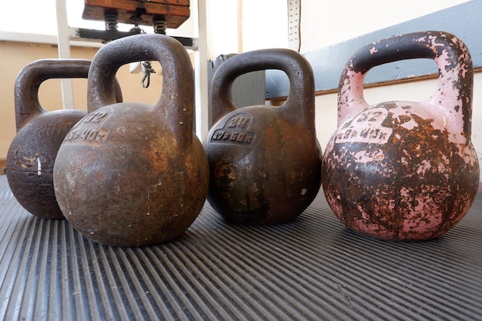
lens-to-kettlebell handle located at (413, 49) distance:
61 centimeters
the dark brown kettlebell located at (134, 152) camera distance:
55 centimeters
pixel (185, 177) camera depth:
57 centimeters
